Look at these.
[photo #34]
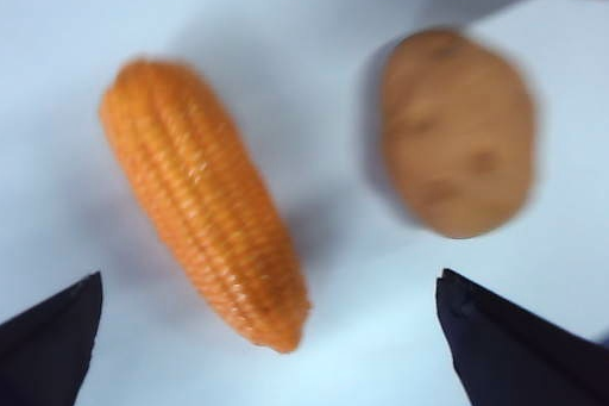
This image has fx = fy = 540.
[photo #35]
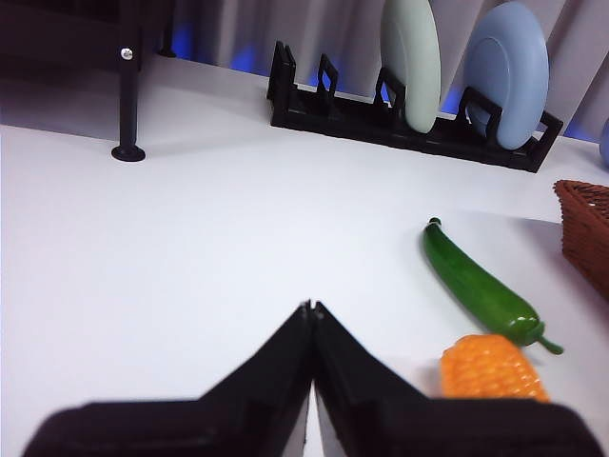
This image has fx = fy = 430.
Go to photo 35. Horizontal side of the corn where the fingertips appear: left
